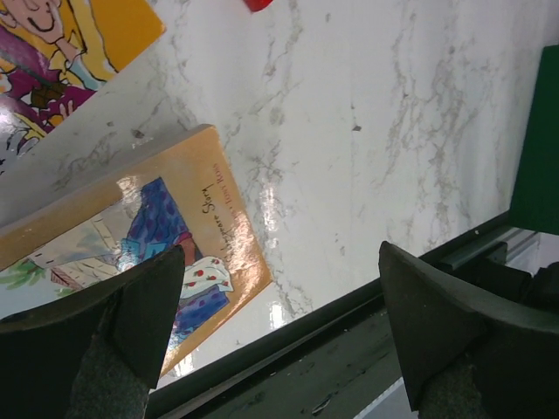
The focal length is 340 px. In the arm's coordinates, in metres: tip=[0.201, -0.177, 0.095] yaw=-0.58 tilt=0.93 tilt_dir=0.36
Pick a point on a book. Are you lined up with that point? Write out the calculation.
Book: at (175, 198)
Where the gripper would land if it went straight down: (207, 225)
Offset right in the picture ≈ -0.019 m
Offset up in the picture ≈ 0.018 m
Picture right, in the arm's axes = (cos(yaw), sin(yaw)) = (cos(-0.58), sin(-0.58)) = (0.836, -0.548)
Picture up, in the arm's axes = (-sin(yaw), cos(yaw)) = (0.548, 0.836)
Move = offset right * picture right + offset up * picture up = -0.019 * (0.836, -0.548) + 0.018 * (0.548, 0.836) = (-0.006, 0.025) m
Goal = tip + move = (0.201, -0.177) + (-0.006, 0.025) = (0.195, -0.152) m
Length of the move = sqrt((-0.006)^2 + 0.025^2) = 0.026 m
Lined up (within 0.02 m)? 0.026 >= 0.02, so no
